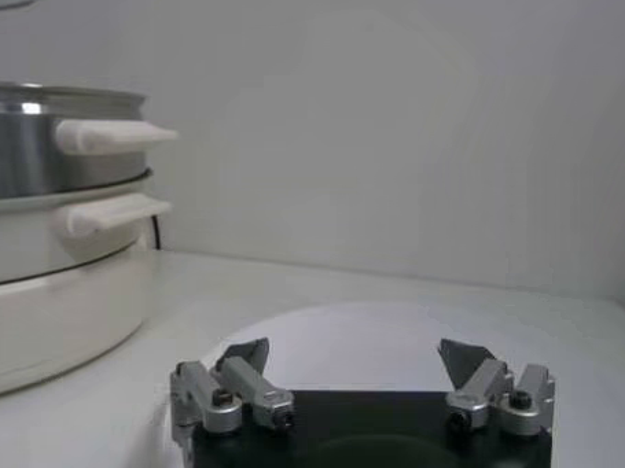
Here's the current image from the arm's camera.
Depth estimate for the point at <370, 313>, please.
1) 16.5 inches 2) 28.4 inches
1)
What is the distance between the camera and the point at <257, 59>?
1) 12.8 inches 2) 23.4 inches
2)
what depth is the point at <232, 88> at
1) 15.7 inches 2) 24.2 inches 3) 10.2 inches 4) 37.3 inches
2)
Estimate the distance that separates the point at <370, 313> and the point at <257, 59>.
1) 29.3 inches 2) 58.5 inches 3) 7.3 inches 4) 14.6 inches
4)
